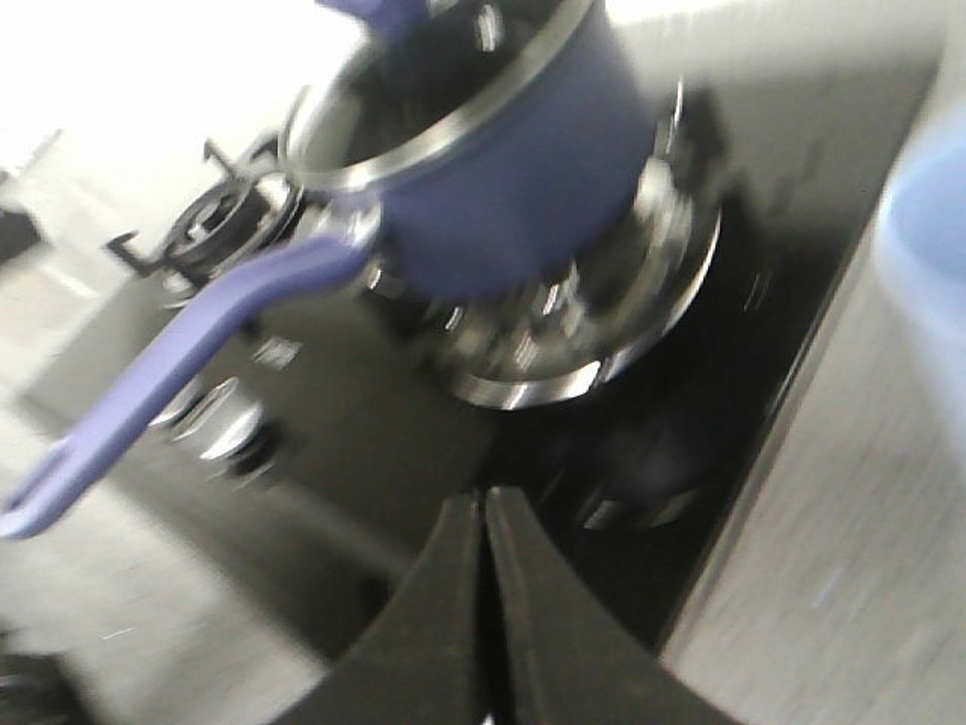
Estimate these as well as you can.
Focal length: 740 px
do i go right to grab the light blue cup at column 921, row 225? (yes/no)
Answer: yes
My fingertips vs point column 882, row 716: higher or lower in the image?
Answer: higher
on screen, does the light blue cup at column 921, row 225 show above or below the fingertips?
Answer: above
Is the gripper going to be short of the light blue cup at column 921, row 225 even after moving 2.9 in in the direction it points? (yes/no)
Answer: yes
